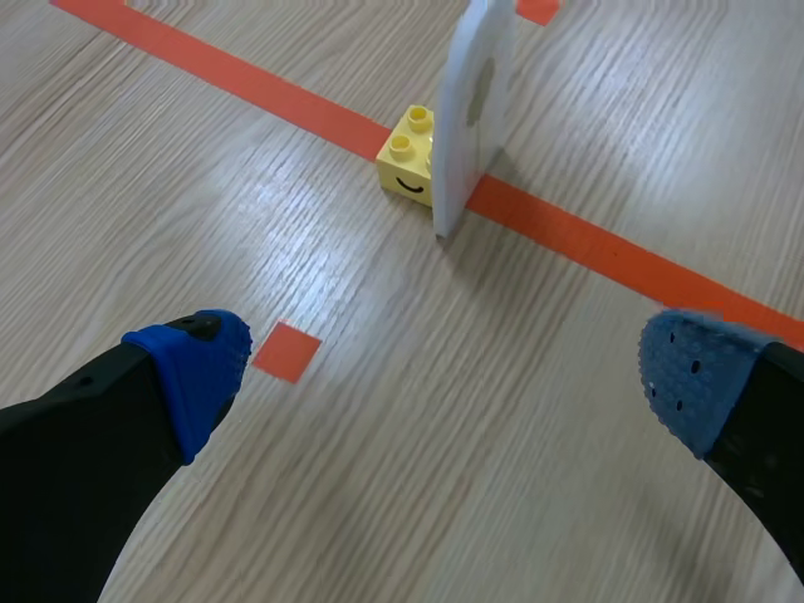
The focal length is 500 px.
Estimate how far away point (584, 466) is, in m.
0.170
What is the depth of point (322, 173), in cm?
21.6
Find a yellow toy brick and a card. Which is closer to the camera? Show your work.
Yellow toy brick: pixel (407, 170), depth ~ 19.4 cm
Card: pixel (471, 113), depth ~ 16.4 cm
Compare the depths: 16.4 < 19.4
Closer to the camera: card
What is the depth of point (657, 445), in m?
0.172
